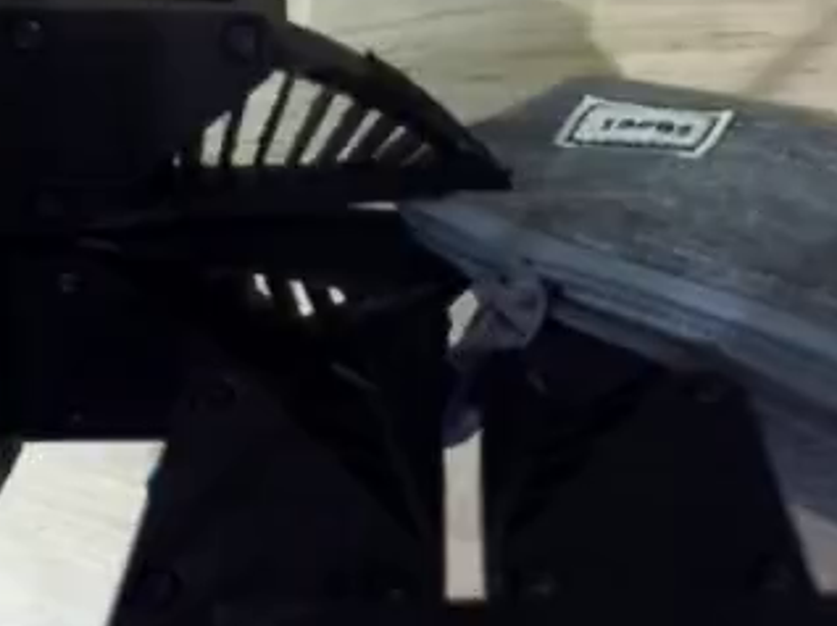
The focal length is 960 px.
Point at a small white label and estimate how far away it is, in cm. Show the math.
Position in the image: (609, 122)
Edge pixels: (566, 120), (723, 133)
Size in pixels = √((723 − 566)² + (133 − 120)²) = 158 px
Actual size ≈ 3.7 cm
Distance = focal length × actual size / size in pixels = 960 × 3.7 / 158 = 22.5 cm
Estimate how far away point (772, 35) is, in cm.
24.6
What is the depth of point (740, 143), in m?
0.221
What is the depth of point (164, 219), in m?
0.176
